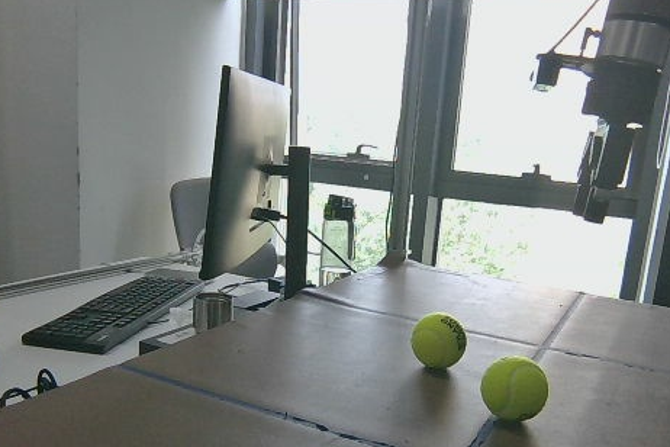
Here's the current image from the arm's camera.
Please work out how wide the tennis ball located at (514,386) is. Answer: ~6.6 centimeters.
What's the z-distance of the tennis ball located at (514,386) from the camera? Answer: ~67.3 centimeters.
